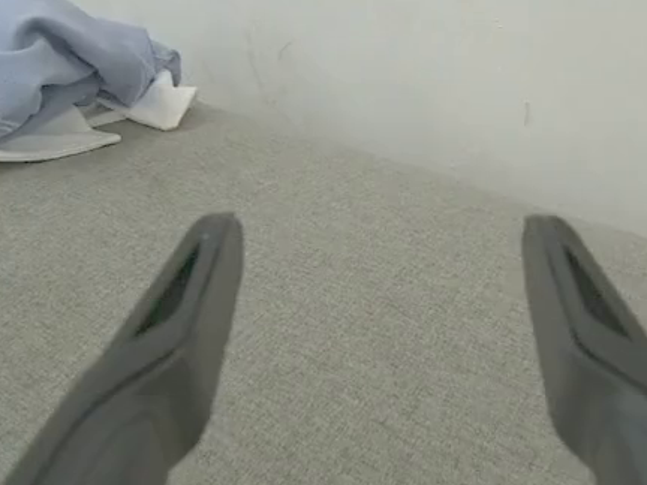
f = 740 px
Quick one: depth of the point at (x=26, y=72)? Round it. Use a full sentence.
The estimated depth of the point at (x=26, y=72) from the camera is 41 centimetres.

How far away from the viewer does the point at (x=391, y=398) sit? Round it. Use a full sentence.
The z-distance from the camera to the point at (x=391, y=398) is 30 centimetres.

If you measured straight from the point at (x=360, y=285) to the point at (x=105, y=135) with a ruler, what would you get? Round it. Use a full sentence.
The distance of the point at (x=360, y=285) from the point at (x=105, y=135) is about 22 centimetres.

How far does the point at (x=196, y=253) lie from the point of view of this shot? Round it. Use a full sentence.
The point at (x=196, y=253) has a depth from the camera of 10 centimetres.

